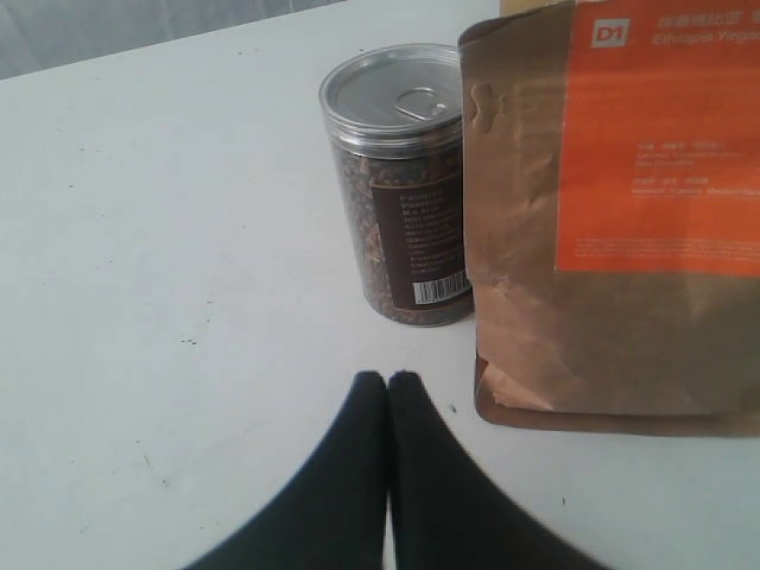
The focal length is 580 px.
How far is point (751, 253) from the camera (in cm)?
18.7
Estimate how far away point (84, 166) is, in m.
0.482
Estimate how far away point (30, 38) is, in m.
0.649
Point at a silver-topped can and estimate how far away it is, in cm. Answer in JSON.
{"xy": [398, 178], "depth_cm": 23.9}
